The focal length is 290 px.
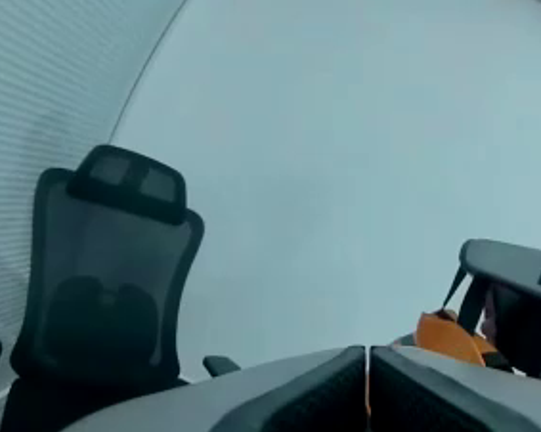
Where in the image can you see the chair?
[96,289]

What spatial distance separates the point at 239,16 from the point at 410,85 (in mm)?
760

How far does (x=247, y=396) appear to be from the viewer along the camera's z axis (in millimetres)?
74

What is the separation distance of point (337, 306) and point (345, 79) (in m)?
0.881

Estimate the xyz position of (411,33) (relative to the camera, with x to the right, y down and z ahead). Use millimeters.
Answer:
(568, -813, 1015)

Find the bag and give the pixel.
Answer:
(450,335)

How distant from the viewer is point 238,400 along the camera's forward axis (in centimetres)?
7.2

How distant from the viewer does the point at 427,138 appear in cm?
100.1

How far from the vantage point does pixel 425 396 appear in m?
0.065

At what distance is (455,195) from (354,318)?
63.7cm

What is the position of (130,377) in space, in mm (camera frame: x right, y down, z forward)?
(-442, 475, 829)

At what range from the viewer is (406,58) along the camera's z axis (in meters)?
1.016

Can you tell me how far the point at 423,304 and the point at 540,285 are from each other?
3.273ft

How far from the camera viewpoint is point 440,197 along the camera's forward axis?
39.00 inches

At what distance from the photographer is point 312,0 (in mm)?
1061

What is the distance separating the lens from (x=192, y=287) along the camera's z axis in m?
1.069
